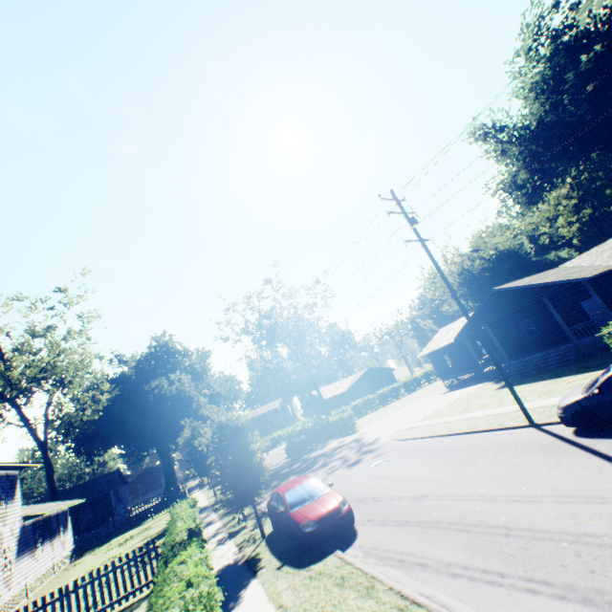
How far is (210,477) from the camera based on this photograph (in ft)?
41.4

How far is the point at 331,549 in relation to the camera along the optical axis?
28.8ft

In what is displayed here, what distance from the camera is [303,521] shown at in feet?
30.7

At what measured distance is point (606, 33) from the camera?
2933cm

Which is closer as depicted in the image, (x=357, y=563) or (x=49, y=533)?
(x=357, y=563)

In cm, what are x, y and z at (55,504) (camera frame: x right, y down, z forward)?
(-2229, 1769, 2728)

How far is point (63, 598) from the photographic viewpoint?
438 inches

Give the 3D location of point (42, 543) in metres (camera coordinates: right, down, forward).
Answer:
(-19.96, 18.01, 23.19)

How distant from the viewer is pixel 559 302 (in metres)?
24.9

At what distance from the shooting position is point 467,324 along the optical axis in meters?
26.5

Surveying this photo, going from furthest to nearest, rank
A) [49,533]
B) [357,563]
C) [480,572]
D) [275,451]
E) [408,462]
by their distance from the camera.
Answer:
[275,451], [49,533], [408,462], [357,563], [480,572]

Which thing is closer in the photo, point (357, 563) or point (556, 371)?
point (357, 563)

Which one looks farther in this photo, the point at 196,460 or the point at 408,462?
the point at 196,460

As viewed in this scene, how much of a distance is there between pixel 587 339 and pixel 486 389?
23.8 feet

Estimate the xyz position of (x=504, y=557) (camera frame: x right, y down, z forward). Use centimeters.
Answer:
(374, 475, 577)

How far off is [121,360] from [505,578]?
209ft

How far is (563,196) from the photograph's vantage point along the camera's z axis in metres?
44.8

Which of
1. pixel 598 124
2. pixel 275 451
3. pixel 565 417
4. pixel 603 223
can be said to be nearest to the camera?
pixel 565 417

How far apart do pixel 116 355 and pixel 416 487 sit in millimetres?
57674

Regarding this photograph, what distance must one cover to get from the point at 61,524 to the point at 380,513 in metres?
32.7

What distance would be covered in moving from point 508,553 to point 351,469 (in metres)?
12.2

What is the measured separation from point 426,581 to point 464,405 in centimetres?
1759

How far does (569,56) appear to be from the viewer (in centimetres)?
3203
